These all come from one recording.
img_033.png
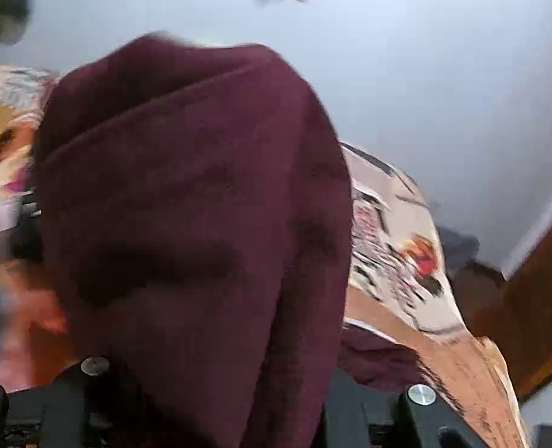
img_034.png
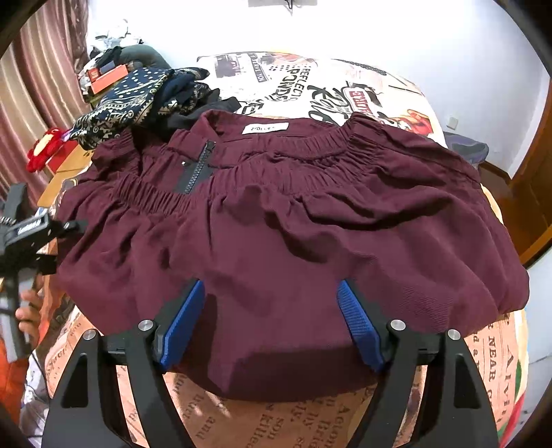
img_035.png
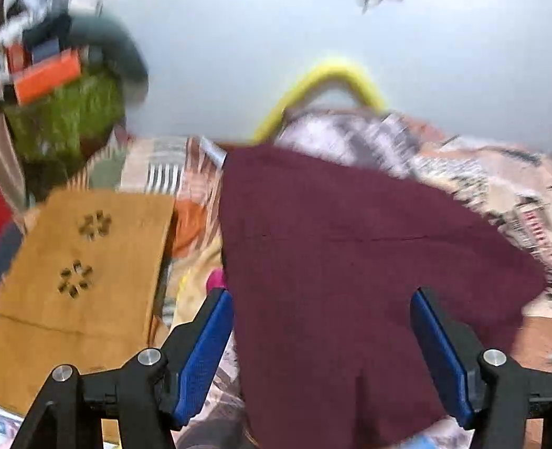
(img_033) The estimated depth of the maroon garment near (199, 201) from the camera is 7.7 centimetres.
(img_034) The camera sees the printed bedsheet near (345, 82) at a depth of 44.9 centimetres.
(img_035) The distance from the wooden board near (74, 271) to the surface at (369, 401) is 55.6 centimetres.
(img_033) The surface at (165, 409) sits 7.0 centimetres from the camera.
